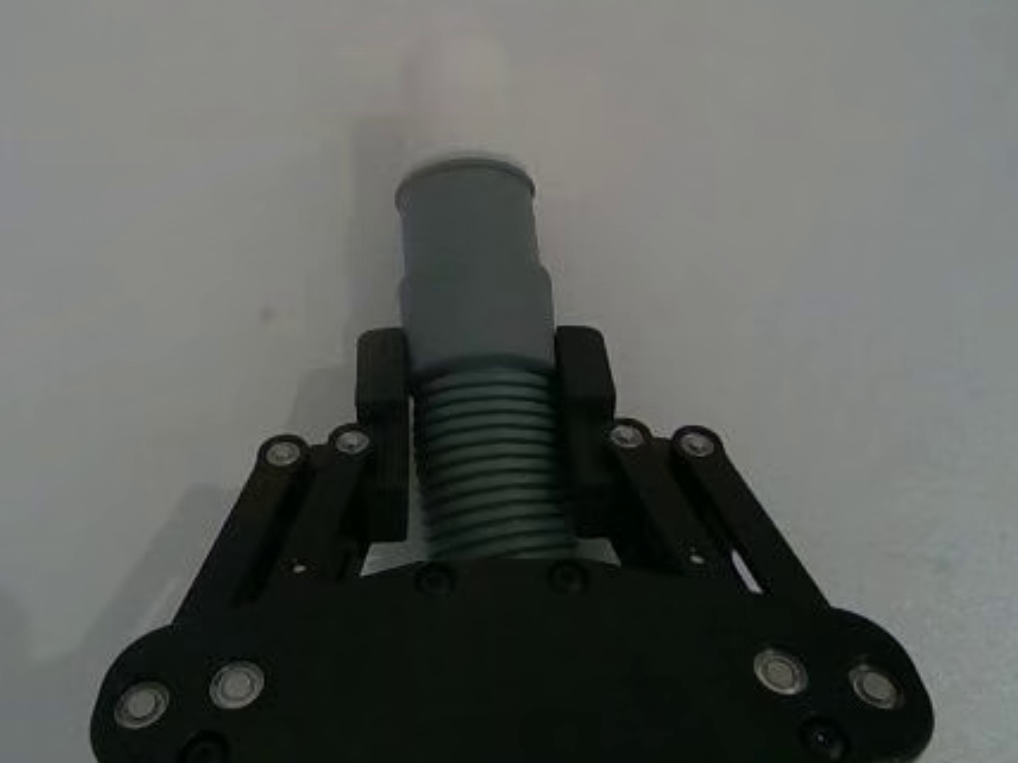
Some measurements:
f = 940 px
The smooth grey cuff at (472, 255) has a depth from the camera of 0.16 metres.
